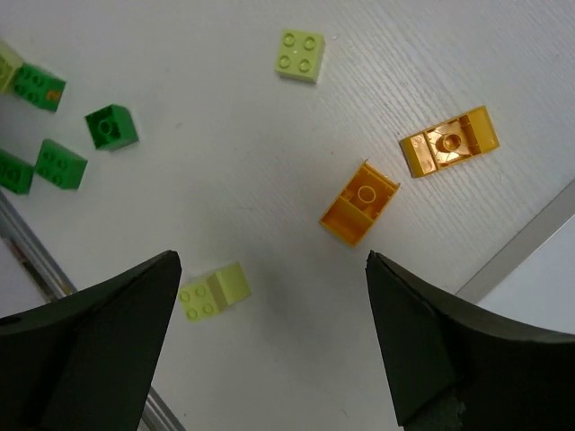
I need the translucent orange lego near <465, 136> at the pale yellow-green lego near <14, 58>. Do I move it left or right in the picture? Left.
Which way does the translucent orange lego near <465, 136> have to go in the picture to reach the pale yellow-green lego near <14, 58>? Up or down? Up.
do the fingertips overshoot the translucent orange lego near <465, 136> when the gripper goes 5 centimetres forward? Nope.
